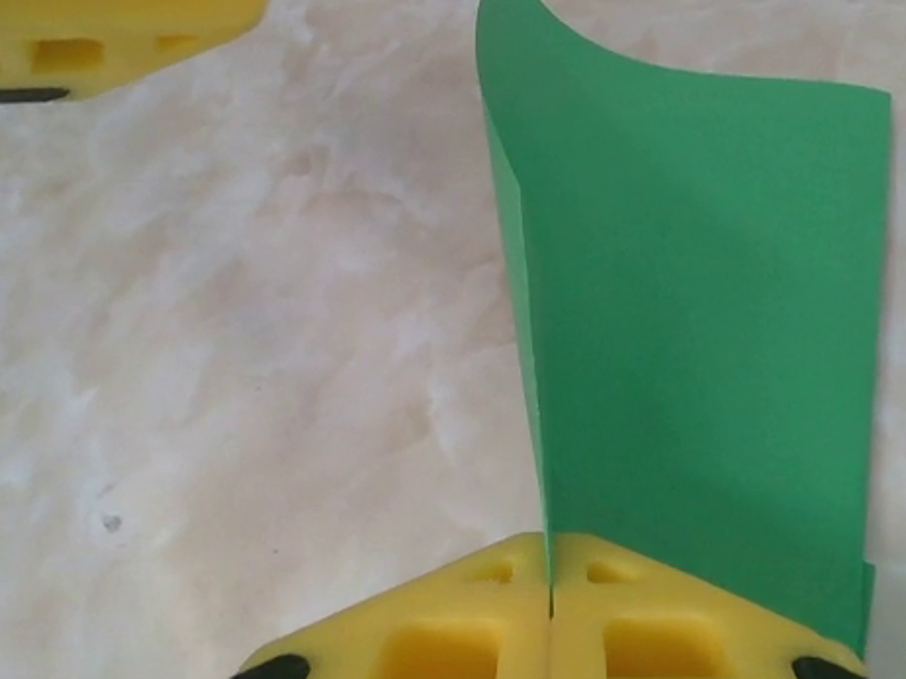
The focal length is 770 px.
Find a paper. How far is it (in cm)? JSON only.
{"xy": [693, 220], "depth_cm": 15.7}
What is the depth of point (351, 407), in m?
0.164
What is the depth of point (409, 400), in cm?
16.0
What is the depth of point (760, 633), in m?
0.067
